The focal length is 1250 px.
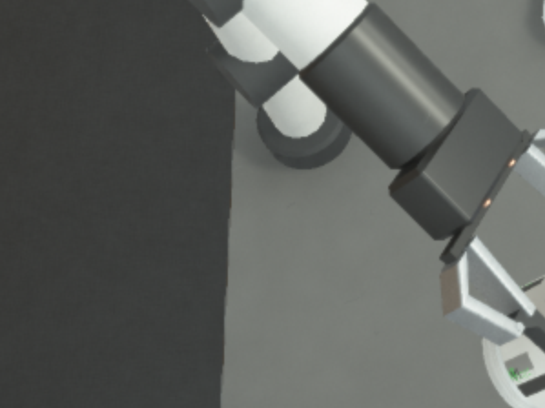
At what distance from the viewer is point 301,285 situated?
111.4 cm

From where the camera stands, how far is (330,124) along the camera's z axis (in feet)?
3.701

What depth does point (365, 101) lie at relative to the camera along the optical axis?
2.019ft

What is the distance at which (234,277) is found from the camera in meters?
1.136

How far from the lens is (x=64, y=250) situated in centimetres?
225.7

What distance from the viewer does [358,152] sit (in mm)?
1149

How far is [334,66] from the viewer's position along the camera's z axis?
612 millimetres

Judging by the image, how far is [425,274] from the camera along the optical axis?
42.66 inches
